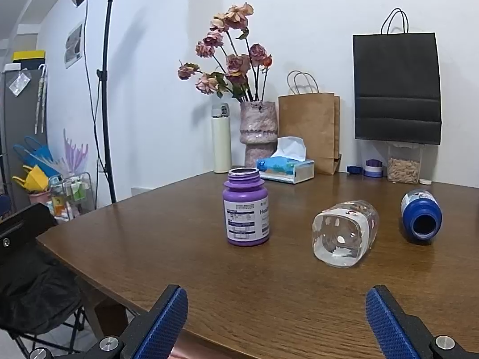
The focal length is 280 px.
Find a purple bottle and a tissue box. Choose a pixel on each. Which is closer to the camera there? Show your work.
Purple bottle: pixel (245, 194), depth ≈ 34.9 cm
Tissue box: pixel (277, 168), depth ≈ 73.8 cm
Compare the depths: 34.9 < 73.8
Answer: purple bottle
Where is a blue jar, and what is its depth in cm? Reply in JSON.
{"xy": [421, 214], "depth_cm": 34.0}
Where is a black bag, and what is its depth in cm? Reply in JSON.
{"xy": [396, 69], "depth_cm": 63.0}
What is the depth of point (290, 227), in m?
0.437
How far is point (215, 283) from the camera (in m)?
0.285
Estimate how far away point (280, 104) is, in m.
0.903
